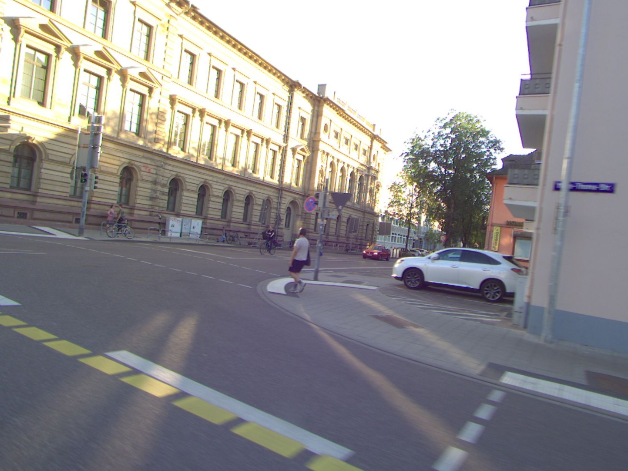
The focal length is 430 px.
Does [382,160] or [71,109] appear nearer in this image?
[71,109]

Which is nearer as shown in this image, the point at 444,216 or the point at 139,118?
the point at 139,118

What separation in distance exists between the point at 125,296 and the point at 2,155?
758 inches

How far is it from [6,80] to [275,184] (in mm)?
24700

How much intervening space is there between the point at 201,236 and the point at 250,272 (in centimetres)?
2009

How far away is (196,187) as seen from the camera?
34.6 meters

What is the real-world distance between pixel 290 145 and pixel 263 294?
35.5m

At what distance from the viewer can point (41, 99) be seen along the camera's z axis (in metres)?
24.3

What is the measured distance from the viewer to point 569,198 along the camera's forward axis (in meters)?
8.35

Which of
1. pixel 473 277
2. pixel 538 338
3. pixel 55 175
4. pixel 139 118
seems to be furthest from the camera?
pixel 139 118

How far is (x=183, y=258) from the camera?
17710mm

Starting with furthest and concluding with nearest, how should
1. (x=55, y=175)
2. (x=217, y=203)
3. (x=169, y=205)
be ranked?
(x=217, y=203) → (x=169, y=205) → (x=55, y=175)

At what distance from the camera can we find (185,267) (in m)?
14.9

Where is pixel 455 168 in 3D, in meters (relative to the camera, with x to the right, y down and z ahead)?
(12.43, -5.62, 37.32)

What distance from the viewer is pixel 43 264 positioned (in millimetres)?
11200

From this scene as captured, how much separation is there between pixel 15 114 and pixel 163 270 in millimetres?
15746

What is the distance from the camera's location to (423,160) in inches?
1548

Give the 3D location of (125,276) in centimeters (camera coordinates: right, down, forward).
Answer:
(-474, 100, 1095)

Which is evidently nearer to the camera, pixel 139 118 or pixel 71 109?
pixel 71 109

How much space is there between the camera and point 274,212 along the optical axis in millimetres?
44331

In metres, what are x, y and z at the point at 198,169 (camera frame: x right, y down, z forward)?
(-9.20, -5.10, 34.59)

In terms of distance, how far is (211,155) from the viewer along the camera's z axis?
119 ft

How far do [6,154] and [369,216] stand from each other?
4750 centimetres
